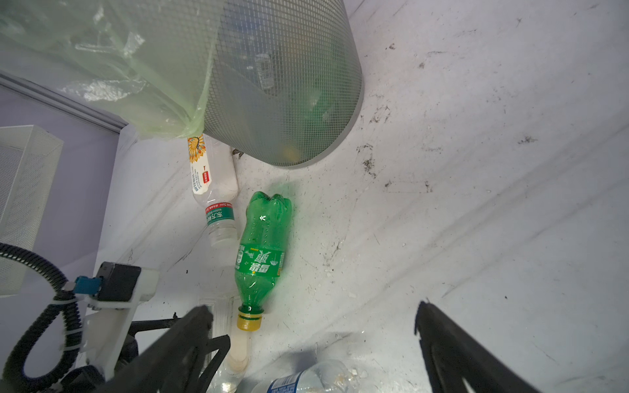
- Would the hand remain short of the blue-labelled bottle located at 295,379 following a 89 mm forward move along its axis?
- no
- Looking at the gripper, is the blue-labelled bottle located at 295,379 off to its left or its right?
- Going by the photo, left.
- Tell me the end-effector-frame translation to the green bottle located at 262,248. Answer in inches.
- Measured from the fingertips in the tool frame, the green bottle located at 262,248 lies 2.4 in left, 3.7 in down and 6.1 in forward.
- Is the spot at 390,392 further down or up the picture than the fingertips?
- In the picture, the spot at 390,392 appears further down.
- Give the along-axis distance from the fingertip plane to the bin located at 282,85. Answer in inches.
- 6.4 in in the pointing direction.
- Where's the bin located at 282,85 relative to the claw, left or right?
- Left!
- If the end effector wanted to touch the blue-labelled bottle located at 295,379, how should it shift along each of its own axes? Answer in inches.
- It's 0.7 in left, 7.0 in down and 2.4 in forward.
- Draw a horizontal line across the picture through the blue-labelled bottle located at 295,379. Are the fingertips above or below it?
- In the picture, the fingertips are above the blue-labelled bottle located at 295,379.
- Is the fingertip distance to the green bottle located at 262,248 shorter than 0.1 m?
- no
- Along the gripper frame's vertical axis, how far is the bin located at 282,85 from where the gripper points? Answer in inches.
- The TCP, moving up or down in the gripper's own frame to center on the bin located at 282,85, needs to go 3.1 in up.
